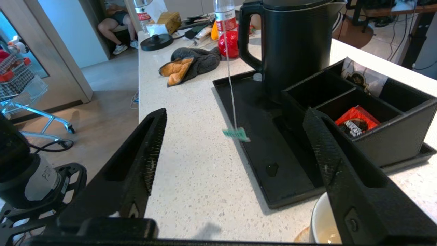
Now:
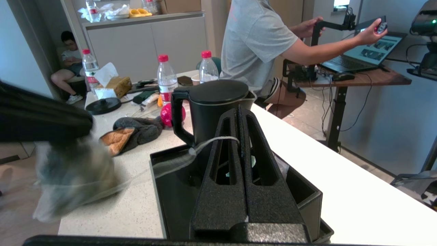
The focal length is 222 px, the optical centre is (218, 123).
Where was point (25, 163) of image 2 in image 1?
[88, 107]
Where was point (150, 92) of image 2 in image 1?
[202, 27]
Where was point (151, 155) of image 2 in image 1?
[214, 82]
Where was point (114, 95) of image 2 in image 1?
[165, 31]
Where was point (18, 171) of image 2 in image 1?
[83, 113]
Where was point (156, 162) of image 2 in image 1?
[219, 89]
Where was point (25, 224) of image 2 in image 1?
[96, 156]
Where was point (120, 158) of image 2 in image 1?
[182, 86]
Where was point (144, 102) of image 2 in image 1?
[198, 35]
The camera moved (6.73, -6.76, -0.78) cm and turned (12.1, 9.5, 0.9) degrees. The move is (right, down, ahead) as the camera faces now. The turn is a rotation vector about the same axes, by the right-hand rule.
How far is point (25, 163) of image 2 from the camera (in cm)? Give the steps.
In image 1: (88, 107)
Lens distortion: small
Corrected for the turn = (88, 107) rotated by (-12.1, -9.5, -0.9) degrees = (31, 158)
Parallax in x = 31 - 25 = 6 px, too small to triangulate
Estimated depth ≈ 226.0 cm
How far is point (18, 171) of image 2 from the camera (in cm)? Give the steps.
In image 1: (83, 113)
Lens distortion: small
Corrected for the turn = (83, 113) rotated by (-12.1, -9.5, -0.9) degrees = (24, 165)
Parallax in x = 24 - 18 = 6 px, too small to triangulate
Estimated depth ≈ 214.6 cm
